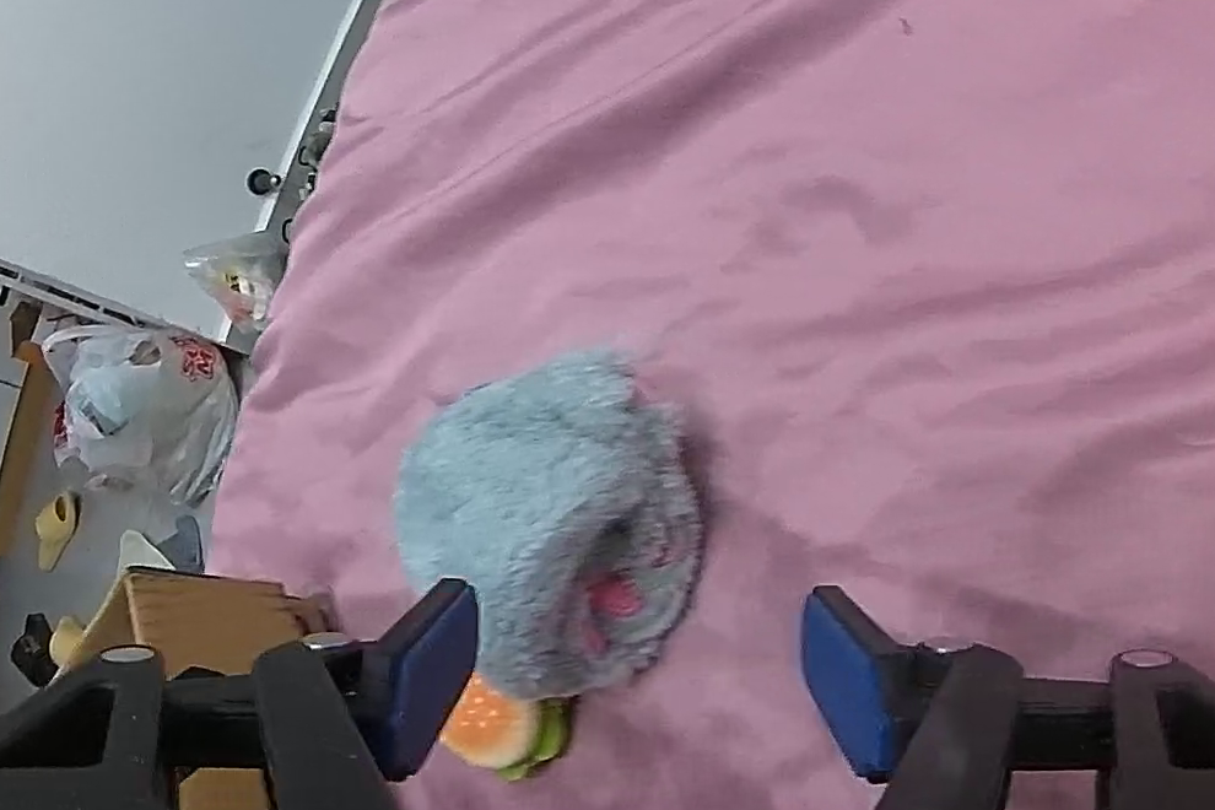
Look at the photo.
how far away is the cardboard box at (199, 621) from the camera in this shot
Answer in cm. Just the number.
32.1
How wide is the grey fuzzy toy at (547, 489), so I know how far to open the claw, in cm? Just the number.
8.2
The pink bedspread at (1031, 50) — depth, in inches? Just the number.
9.1
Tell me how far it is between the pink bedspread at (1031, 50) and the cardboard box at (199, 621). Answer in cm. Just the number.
35.1
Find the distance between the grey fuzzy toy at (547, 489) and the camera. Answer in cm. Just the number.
23.1
